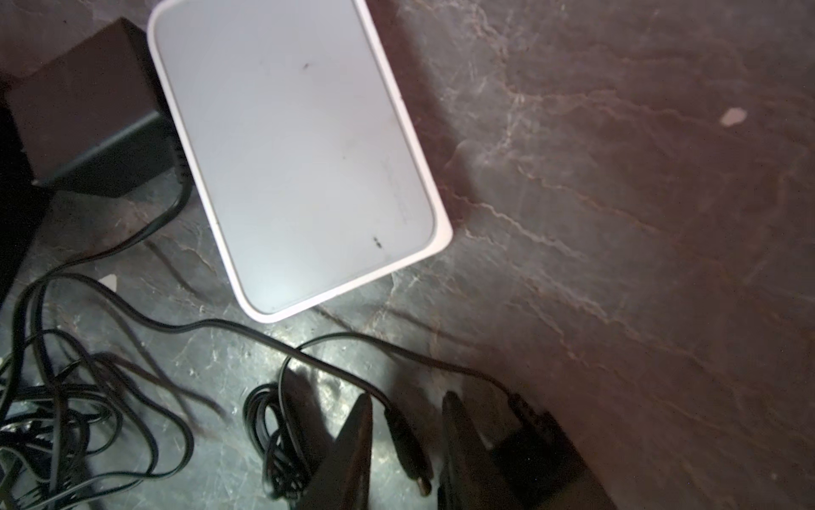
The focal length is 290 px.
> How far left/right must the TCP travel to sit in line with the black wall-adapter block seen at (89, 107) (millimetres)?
98 to the left
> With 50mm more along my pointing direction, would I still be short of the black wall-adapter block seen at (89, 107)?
No
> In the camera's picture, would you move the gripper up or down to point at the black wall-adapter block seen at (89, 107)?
up
